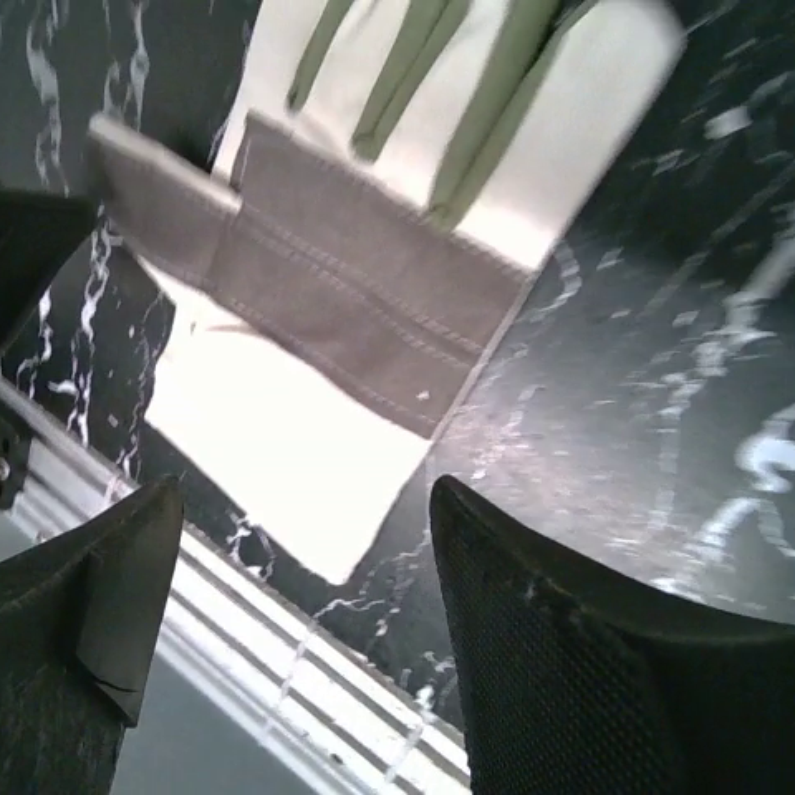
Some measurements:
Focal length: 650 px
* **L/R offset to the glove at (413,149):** Right: 3.5 centimetres
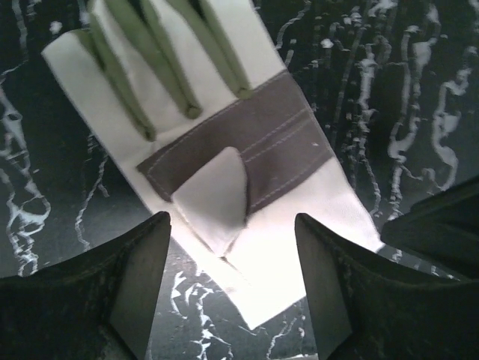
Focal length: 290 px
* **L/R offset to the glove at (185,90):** Left: 3.3 centimetres
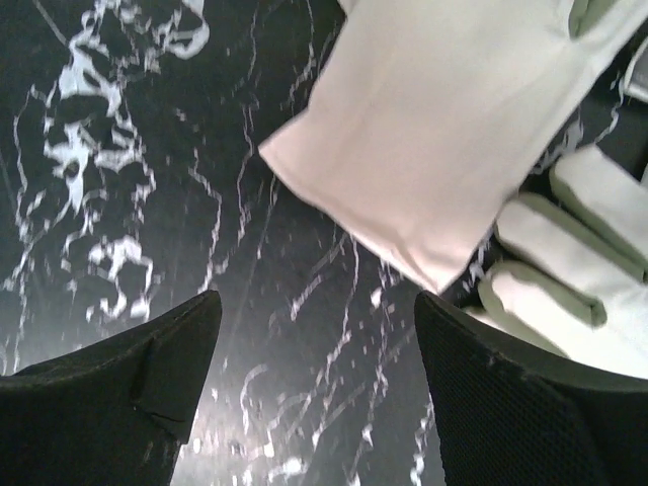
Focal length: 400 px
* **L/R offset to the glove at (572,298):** Right: 14.3 centimetres
